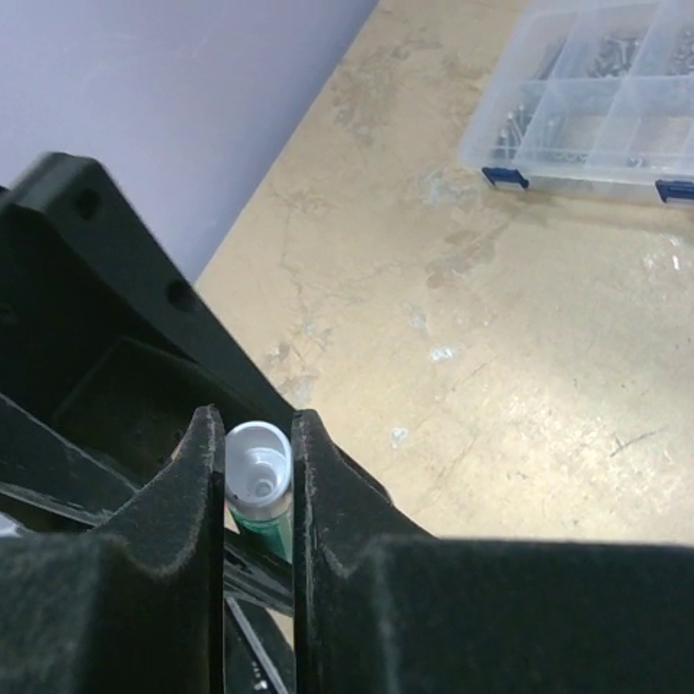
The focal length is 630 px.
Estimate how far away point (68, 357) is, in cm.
17.0
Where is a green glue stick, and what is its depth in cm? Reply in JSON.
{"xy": [259, 448], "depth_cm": 13.0}
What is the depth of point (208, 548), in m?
0.080
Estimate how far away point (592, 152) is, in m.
0.396
